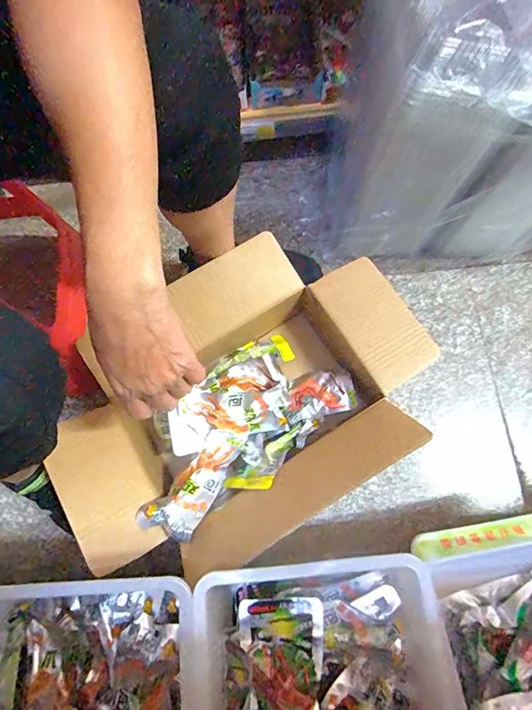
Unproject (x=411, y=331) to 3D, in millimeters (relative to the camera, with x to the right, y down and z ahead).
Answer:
(215, -34, 567)

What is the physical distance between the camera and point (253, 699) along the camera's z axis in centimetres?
38.3

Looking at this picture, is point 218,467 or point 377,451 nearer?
point 377,451

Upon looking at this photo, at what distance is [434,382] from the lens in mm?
675

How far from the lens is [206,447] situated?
1.866 ft

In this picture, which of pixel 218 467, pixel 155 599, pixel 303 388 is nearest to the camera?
pixel 155 599

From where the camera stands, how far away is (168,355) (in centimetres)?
30.3

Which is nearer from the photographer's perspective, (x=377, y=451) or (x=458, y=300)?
(x=377, y=451)

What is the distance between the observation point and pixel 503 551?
1.481ft

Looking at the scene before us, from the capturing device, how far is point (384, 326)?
0.582 meters

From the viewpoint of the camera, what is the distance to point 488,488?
63.6cm

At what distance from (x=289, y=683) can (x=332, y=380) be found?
38.6 centimetres

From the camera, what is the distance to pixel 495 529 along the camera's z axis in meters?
0.455

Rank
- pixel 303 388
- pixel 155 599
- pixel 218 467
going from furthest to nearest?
1. pixel 303 388
2. pixel 218 467
3. pixel 155 599

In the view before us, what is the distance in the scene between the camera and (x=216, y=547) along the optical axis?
0.491 metres

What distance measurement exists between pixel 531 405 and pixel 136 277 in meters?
0.700

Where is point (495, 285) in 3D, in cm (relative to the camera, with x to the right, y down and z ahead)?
(44.3, -13.4, 74.2)

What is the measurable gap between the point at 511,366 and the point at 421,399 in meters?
0.177

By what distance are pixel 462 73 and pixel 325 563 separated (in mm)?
515

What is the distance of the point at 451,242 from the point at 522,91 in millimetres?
277

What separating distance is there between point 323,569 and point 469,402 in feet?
1.371

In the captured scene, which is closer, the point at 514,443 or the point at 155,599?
the point at 155,599

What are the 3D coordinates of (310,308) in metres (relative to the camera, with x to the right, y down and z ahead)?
(0.070, -0.073, 0.608)
